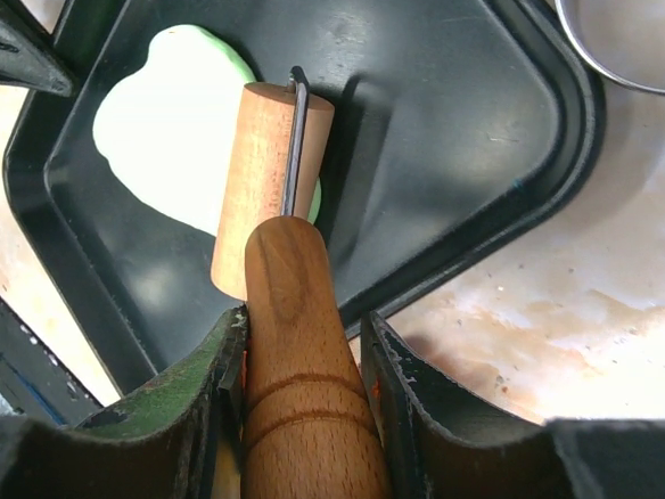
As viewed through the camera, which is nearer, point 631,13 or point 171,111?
point 631,13

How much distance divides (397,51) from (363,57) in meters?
0.016

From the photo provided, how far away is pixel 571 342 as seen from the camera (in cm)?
19.5

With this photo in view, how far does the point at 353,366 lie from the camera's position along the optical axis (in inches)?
4.53

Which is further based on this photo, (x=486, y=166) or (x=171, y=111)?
(x=171, y=111)

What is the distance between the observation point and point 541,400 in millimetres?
207

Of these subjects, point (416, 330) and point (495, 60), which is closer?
point (495, 60)

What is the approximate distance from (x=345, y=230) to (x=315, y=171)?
0.123ft

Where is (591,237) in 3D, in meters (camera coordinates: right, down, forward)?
(0.095, -0.004, 0.182)

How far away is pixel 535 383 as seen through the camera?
0.679 feet

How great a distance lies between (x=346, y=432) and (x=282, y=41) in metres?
0.193

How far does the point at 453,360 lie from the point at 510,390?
0.027 meters

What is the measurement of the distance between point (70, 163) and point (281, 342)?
1.019ft

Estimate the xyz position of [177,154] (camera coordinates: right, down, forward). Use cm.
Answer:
(-9.0, -5.5, 28.4)

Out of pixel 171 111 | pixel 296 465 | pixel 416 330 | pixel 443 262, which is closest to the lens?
pixel 296 465

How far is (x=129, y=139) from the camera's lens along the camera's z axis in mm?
305

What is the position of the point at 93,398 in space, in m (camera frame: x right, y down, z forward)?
(-0.207, 0.129, 0.421)

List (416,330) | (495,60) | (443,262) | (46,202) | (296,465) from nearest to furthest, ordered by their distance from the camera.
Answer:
(296,465) → (495,60) → (443,262) → (416,330) → (46,202)

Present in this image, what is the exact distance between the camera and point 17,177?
1.200ft

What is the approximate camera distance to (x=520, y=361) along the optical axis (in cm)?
20.8

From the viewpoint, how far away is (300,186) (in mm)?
210

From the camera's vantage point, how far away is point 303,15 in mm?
223

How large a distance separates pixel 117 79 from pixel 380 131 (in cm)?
18.5
